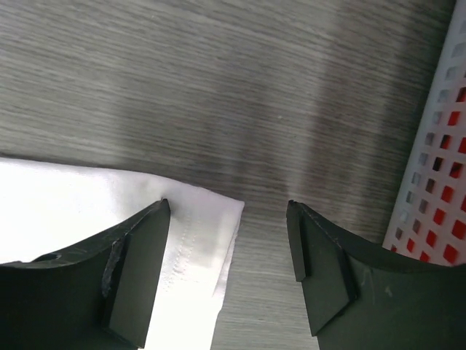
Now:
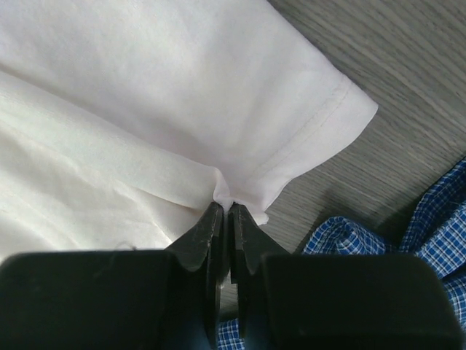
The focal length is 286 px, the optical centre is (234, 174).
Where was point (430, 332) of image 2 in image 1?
on the gripper
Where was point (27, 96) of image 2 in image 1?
out of view
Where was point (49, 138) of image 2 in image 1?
out of view
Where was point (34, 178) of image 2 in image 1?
out of view
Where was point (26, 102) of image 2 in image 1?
out of view
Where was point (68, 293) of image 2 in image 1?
on the gripper
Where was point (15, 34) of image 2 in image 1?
out of view
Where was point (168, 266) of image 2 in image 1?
on the gripper
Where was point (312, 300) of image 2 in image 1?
on the gripper
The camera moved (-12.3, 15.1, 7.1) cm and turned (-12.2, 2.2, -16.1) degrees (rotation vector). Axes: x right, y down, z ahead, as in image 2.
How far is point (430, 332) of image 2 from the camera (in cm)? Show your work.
Same point in image 1: it moves with the camera, so can't triangulate
Depth ≈ 2.9 cm
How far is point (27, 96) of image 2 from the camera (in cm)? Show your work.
Same point in image 1: out of view, so can't triangulate
Depth ≈ 13.4 cm
